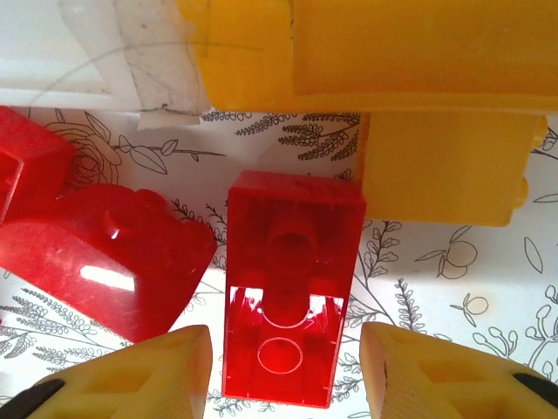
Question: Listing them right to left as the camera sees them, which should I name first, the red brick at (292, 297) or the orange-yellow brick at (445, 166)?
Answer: the orange-yellow brick

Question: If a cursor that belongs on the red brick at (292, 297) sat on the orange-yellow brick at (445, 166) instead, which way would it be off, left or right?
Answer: right

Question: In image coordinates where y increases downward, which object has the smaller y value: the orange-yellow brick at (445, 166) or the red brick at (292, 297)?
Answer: the orange-yellow brick

